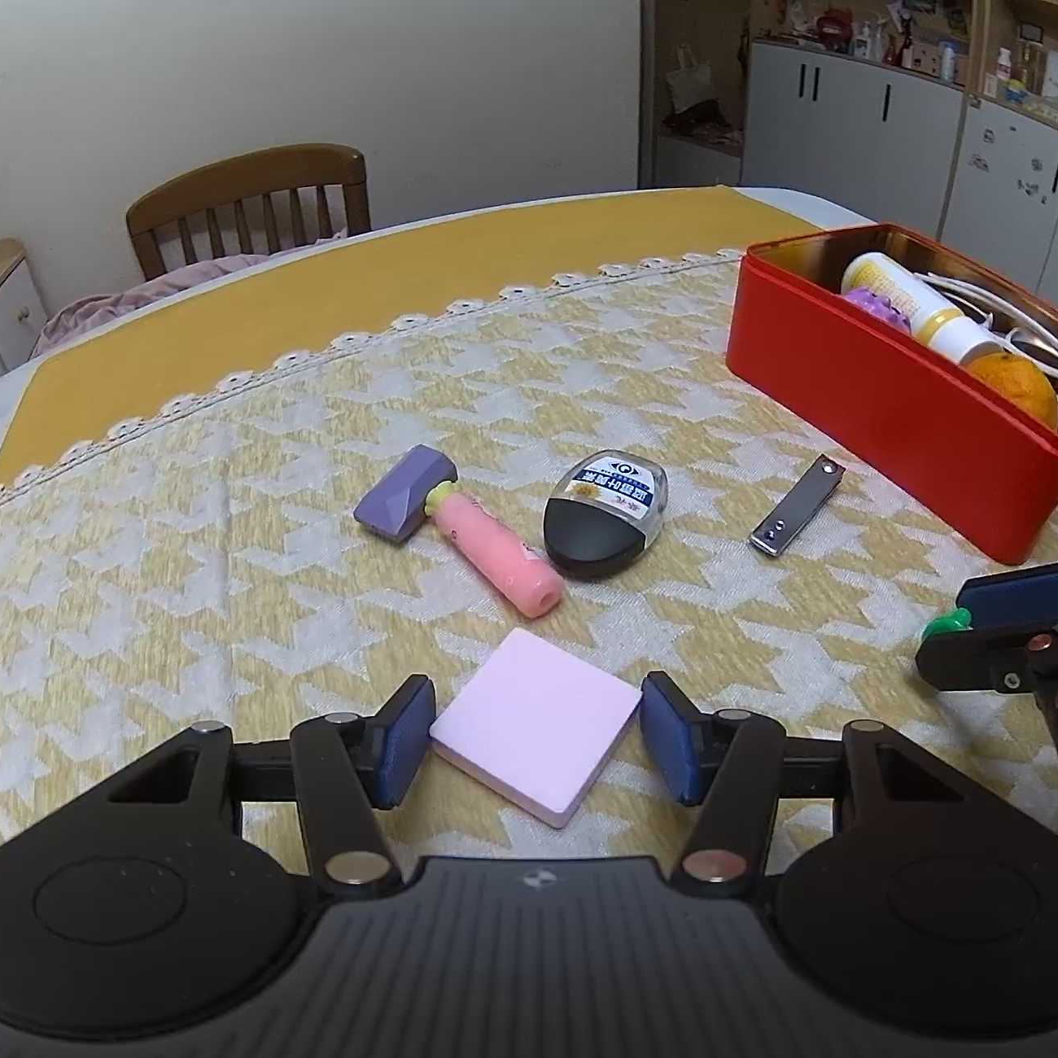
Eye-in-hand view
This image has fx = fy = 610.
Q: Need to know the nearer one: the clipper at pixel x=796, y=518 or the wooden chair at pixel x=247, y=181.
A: The clipper.
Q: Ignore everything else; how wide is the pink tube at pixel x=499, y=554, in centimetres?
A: 1.7 centimetres.
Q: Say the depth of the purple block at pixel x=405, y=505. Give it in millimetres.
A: 211 millimetres.
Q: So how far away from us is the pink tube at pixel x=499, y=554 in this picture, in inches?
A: 7.5 inches.
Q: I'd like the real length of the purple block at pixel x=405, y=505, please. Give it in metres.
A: 0.040 metres.
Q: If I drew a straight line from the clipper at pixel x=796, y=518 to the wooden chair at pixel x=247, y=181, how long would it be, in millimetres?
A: 1006 millimetres.
